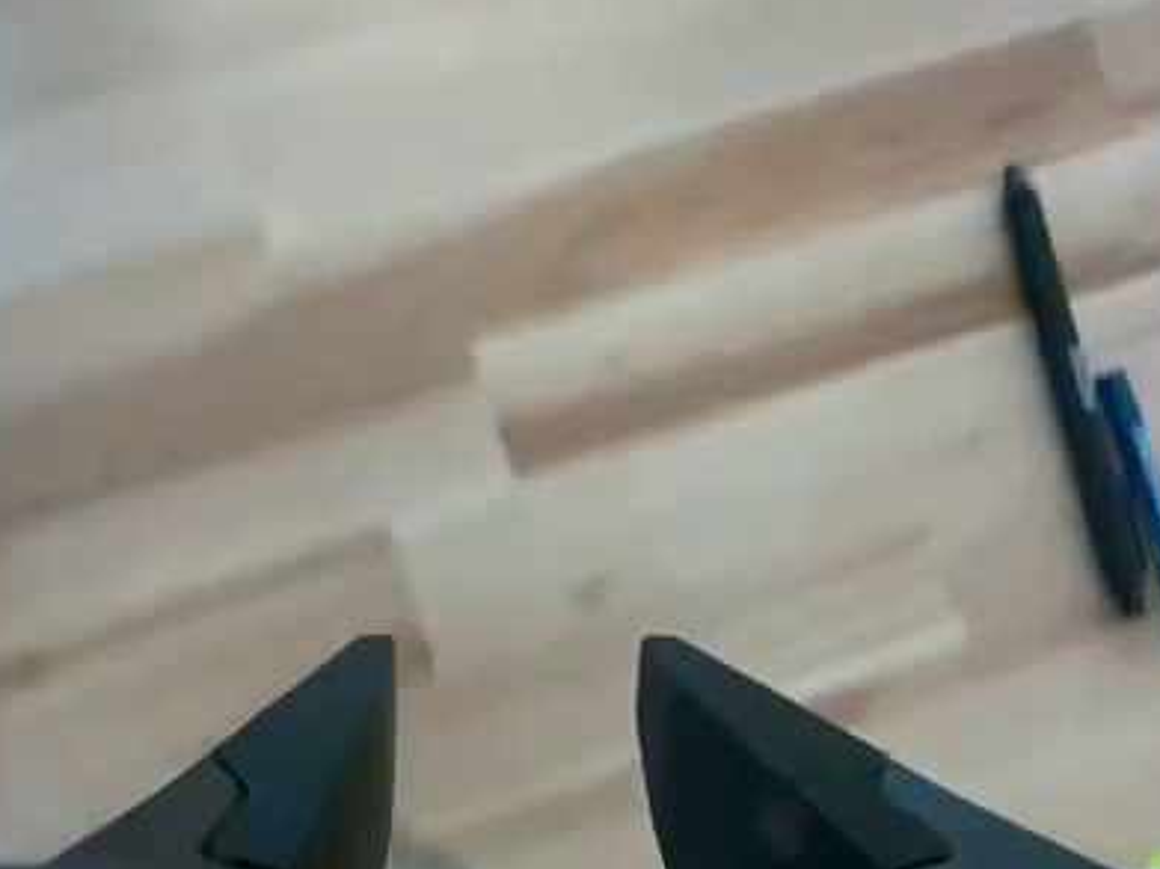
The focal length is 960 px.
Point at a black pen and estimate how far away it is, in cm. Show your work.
Location: (1036, 262)
Edge pixels: (1008, 167), (1136, 615)
Size in pixels = sqrt((1136 - 1008)^2 + (615 - 167)^2) = 466 px
True size ≈ 14.3 cm
Depth = focal length * true size / size in pixels = 960 * 14.3 / 466 = 29.5 cm
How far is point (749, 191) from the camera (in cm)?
29.7
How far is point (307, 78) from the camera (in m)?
0.295
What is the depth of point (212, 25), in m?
0.296
